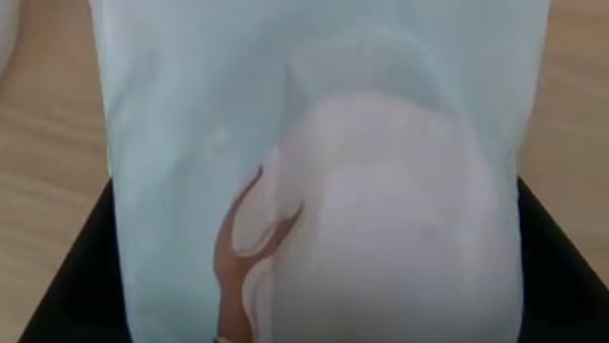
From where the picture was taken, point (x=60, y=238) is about 0.189 m away.
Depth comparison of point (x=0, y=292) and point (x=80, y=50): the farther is point (x=80, y=50).
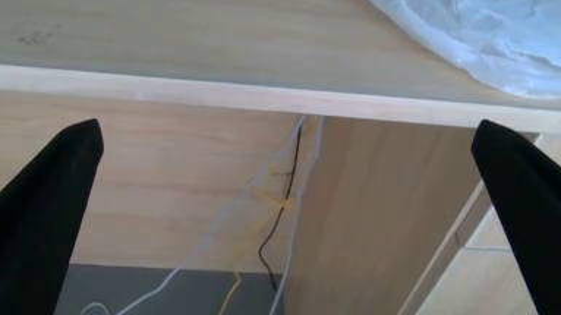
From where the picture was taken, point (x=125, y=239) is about 1.147 m away.
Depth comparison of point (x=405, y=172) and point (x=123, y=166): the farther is point (x=123, y=166).
